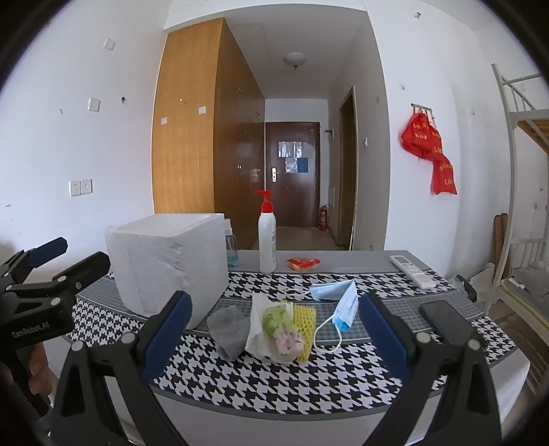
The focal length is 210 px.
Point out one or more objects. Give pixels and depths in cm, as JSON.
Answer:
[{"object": "houndstooth table mat", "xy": [275, 374], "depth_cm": 22.4}, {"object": "red packet", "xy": [304, 263], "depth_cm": 51.7}, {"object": "black phone", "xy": [446, 319], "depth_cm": 25.6}, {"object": "remote control", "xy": [412, 271], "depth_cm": 44.1}, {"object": "pump bottle", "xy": [267, 237], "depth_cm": 48.8}, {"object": "grey cloth", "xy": [230, 329], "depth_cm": 28.3}]

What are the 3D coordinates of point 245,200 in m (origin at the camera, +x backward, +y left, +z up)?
(-2.543, 0.357, 0.408)

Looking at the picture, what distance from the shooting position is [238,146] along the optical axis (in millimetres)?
2054

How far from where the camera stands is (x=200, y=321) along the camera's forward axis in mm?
314

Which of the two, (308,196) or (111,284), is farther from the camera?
(308,196)

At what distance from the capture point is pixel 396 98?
1.09 metres

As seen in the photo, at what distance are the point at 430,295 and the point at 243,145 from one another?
7.722 ft

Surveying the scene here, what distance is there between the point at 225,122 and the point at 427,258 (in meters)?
2.05

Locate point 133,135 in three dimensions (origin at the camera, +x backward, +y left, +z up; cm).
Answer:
(-120.8, 107.4, 74.5)

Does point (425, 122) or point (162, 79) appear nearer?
point (425, 122)

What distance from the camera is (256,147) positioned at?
3.06 metres

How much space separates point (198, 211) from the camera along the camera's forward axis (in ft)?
5.13

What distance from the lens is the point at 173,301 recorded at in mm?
94

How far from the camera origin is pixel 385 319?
0.08 meters

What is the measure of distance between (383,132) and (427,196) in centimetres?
57.5

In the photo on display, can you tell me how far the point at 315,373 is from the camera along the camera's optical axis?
0.22m

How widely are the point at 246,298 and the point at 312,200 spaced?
3.69 metres

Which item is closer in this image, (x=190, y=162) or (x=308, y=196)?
(x=190, y=162)
